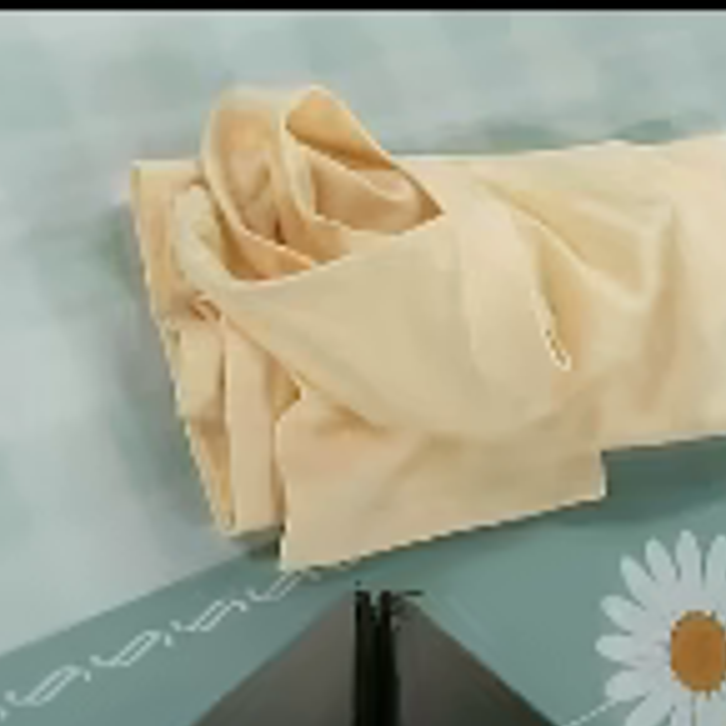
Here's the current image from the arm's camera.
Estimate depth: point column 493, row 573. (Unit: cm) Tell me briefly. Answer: 54.7 centimeters.
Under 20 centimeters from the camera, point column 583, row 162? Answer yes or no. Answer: No
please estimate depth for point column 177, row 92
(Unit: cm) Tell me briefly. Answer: 54.3 centimeters or so.
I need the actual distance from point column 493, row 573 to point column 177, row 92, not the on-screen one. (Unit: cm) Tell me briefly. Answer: Approximately 25.8 centimeters.
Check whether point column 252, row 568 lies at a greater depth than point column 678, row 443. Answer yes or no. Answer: No
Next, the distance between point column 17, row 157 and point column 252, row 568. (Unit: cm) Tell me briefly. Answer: Looks like 19.6 centimeters.
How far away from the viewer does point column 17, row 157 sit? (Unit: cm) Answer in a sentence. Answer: It's 50.7 centimeters away.
